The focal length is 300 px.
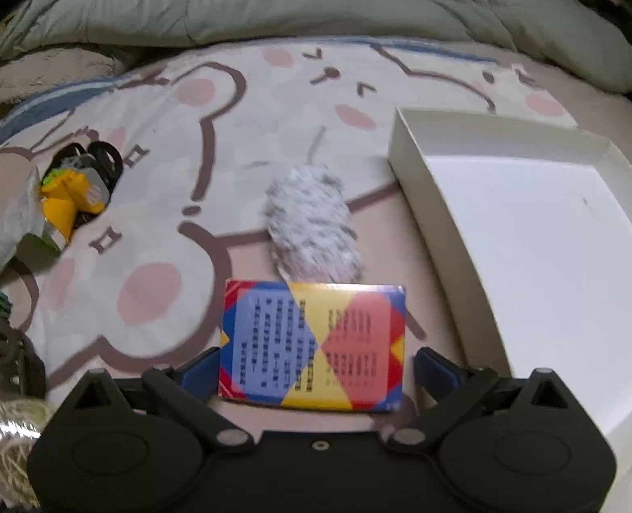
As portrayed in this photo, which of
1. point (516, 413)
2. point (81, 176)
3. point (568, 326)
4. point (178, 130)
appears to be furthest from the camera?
point (178, 130)

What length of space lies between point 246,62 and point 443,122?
230 millimetres

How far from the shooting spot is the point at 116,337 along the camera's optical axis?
0.15 m

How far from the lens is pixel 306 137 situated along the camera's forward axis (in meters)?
0.25

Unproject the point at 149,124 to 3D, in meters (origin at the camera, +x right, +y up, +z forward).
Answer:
(-0.177, 0.144, 0.264)

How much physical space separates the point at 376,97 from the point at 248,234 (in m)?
0.21

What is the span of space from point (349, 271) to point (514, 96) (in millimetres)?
398

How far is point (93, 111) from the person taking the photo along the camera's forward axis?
0.28 m

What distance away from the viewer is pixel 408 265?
7.22 inches

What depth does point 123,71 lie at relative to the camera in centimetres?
41.1

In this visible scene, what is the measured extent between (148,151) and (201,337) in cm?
20.1

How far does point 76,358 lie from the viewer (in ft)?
0.47

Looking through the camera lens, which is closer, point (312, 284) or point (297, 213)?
point (312, 284)

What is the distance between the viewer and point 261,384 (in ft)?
0.38

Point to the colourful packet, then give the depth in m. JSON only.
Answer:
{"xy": [312, 345], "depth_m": 0.120}

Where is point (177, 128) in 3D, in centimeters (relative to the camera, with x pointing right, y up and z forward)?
(-13.7, 12.9, 25.8)

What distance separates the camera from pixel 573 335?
151 mm

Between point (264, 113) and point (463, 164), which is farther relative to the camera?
point (264, 113)
